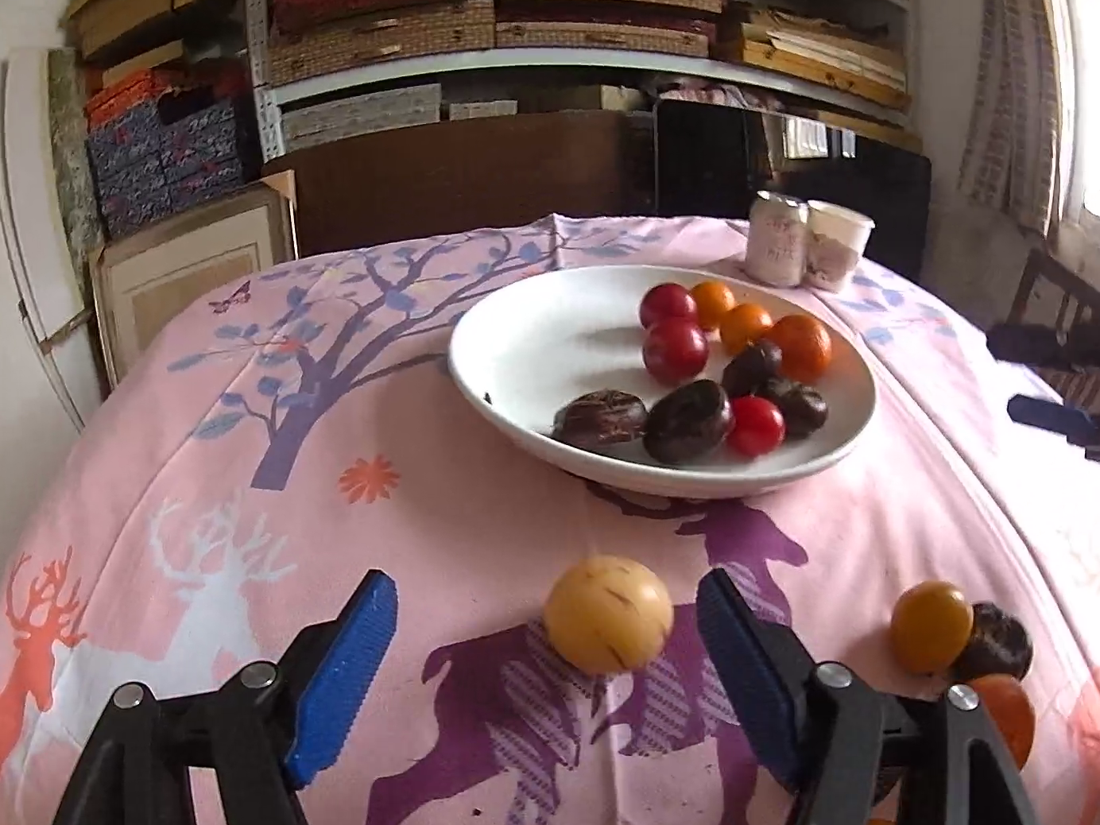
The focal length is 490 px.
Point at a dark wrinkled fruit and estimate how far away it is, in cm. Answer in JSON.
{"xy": [692, 419], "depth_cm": 21.0}
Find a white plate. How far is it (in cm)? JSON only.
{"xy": [555, 336], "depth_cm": 32.9}
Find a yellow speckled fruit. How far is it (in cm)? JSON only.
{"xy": [608, 612], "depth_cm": 14.1}
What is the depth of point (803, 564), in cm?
19.0
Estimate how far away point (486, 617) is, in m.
0.18
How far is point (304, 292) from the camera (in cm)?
44.6
